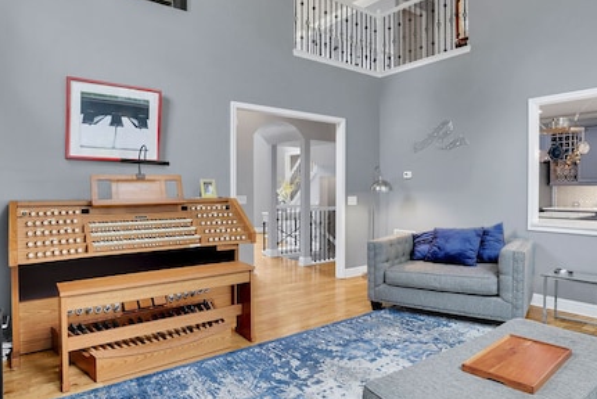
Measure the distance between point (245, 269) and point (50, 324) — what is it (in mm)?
1508

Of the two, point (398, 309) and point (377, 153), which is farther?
point (377, 153)

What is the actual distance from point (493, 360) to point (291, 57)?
386 centimetres

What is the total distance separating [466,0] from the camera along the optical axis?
4996 millimetres

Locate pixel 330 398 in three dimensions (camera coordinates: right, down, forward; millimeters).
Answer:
(190, 1131, 2352)

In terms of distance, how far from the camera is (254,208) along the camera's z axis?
9.71m

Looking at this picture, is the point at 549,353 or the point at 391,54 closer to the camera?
the point at 549,353

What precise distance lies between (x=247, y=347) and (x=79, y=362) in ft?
3.65

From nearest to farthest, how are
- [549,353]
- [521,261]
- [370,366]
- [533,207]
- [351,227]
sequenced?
1. [549,353]
2. [370,366]
3. [521,261]
4. [533,207]
5. [351,227]

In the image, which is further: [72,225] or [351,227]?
[351,227]

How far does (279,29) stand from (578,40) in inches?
117

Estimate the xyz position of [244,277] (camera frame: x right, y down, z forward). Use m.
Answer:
(-0.41, 0.61, 3.31)

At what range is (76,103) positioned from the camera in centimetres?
346

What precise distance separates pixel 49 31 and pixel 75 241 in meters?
1.67

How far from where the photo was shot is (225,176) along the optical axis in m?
4.17

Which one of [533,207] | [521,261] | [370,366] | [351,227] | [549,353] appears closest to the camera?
[549,353]

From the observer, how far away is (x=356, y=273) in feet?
18.4

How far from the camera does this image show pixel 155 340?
299cm

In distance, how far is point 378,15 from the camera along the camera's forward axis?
18.6 ft

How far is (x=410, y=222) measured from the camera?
524 centimetres

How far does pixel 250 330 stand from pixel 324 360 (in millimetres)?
729

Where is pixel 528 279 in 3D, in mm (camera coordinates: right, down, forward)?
(1974, 681, 3380)

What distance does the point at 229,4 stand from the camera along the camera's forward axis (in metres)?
4.21
